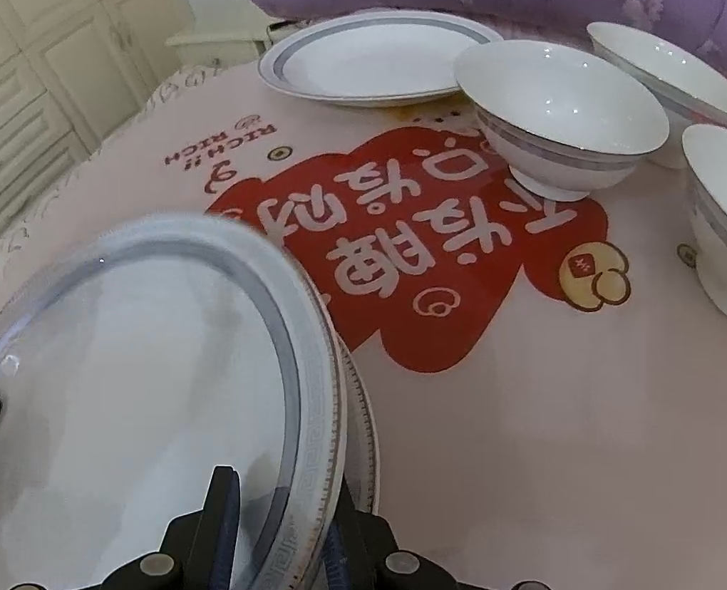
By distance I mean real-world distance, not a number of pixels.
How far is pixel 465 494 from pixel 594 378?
73 millimetres

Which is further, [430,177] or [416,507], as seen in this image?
[430,177]

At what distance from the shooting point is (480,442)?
0.153 m

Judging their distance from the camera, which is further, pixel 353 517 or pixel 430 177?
pixel 430 177

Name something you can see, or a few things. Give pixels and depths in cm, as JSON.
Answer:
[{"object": "tilted large plate", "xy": [138, 412], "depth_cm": 14.0}]

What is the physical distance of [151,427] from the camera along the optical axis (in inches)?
5.36

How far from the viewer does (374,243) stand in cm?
21.8

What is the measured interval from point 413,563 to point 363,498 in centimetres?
4.2

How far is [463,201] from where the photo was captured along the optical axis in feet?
0.756

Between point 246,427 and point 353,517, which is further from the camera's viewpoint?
point 246,427

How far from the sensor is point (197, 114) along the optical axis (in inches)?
13.47

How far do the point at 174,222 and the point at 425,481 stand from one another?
136mm

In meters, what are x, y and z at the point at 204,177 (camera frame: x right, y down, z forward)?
(-0.102, -0.082, 0.276)

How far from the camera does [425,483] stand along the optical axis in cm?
14.6

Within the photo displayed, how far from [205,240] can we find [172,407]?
0.062m

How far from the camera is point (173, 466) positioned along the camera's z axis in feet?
0.419

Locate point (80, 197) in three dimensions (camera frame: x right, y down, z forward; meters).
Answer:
(-0.222, -0.088, 0.297)

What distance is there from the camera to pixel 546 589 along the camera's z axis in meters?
0.064
